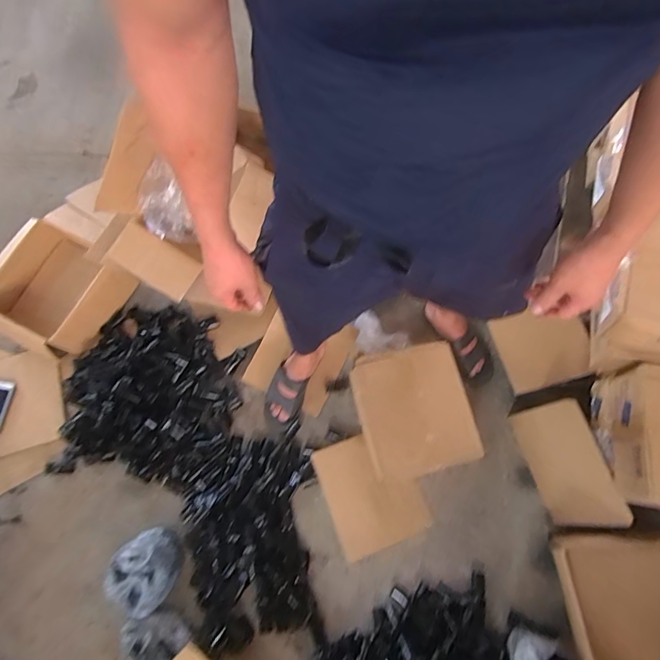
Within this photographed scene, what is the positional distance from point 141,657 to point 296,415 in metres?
0.758

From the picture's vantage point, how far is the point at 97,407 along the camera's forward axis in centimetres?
126.8

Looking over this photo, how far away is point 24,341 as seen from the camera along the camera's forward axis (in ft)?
4.528

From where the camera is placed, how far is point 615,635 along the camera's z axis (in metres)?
1.052

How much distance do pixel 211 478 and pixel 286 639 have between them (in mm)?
468

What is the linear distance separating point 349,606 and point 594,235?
3.661 ft

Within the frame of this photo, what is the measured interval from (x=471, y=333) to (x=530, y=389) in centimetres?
22.4

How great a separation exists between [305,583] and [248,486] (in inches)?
11.78

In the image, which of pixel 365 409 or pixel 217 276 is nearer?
pixel 217 276

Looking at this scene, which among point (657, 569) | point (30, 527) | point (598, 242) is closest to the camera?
point (598, 242)

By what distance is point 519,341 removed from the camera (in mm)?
1176

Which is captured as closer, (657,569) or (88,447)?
(657,569)

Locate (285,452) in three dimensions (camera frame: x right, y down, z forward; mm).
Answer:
(-128, 353, 1253)

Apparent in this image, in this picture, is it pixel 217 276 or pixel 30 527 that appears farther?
pixel 30 527

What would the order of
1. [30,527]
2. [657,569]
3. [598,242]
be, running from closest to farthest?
[598,242]
[657,569]
[30,527]

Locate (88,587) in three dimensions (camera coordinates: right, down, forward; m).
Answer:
(-0.698, 0.746, 1.257)

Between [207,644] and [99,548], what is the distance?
0.420 meters

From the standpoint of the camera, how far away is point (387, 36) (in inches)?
9.21

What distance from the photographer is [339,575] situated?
3.957ft

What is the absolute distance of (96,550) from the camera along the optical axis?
1277 millimetres

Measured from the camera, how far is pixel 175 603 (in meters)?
1.218

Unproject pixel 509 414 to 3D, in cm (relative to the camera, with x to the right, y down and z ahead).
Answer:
(52.7, 24.6, 127.2)

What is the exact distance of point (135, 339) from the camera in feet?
4.333
